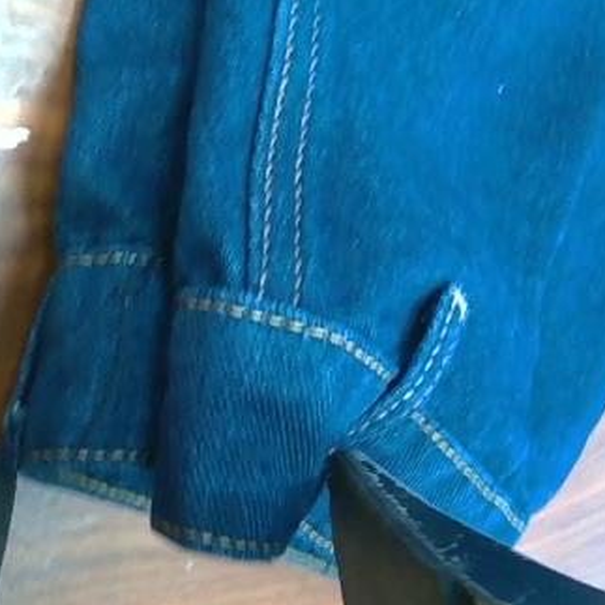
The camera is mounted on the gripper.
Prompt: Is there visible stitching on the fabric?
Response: Yes, in several rows.

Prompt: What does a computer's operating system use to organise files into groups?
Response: Folders, or directories

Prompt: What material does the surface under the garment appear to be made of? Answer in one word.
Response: Wood

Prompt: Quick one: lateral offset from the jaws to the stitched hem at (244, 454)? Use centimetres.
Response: 1.4 centimetres right

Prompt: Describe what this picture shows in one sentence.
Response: A dark gripper tip is touching a folded blue denim garment near a belt loop, with the garment lying on a wood-look surface.

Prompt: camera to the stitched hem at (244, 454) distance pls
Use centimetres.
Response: 13.0 centimetres

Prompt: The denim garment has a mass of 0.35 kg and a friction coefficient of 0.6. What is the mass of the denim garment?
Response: 0.35 kg

